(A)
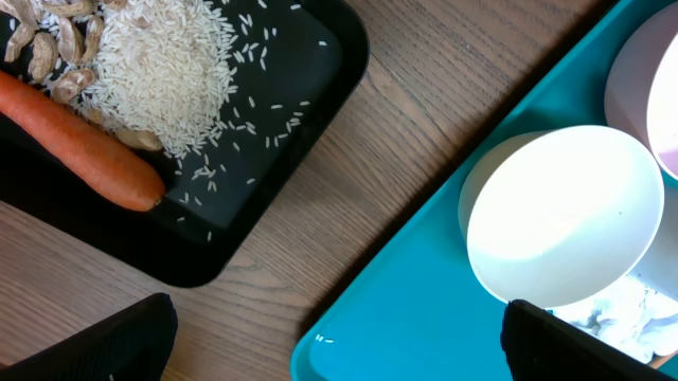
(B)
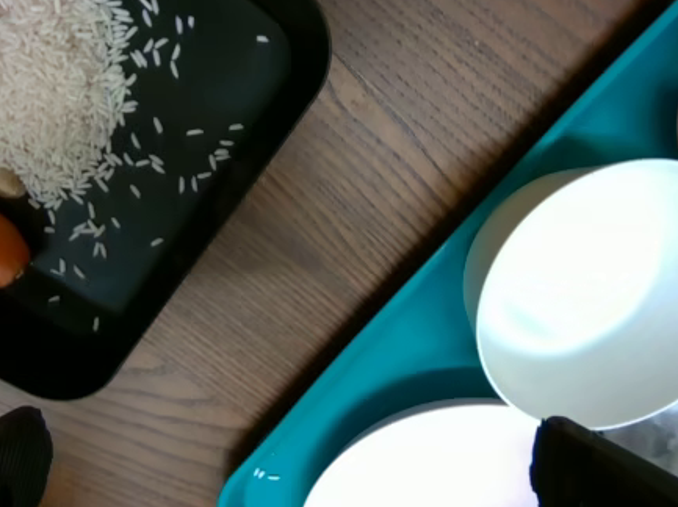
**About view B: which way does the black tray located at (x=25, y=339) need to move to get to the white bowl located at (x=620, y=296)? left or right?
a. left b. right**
b

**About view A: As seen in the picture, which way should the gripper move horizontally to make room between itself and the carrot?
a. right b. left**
a

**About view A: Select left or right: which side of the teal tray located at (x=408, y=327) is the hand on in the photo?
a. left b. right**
a

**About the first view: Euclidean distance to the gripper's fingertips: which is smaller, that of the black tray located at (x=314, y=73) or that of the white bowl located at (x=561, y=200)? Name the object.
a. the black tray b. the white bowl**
a

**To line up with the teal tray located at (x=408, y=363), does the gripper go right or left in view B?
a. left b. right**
b

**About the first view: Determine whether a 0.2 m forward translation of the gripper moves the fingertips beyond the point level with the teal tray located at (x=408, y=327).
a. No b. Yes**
b

